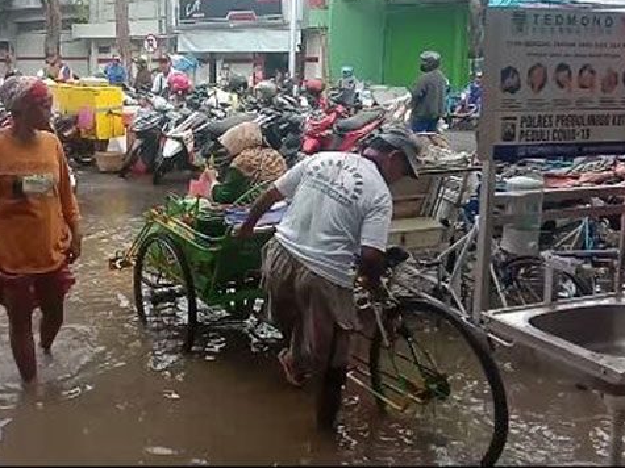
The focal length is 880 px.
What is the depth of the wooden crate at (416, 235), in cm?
533.2
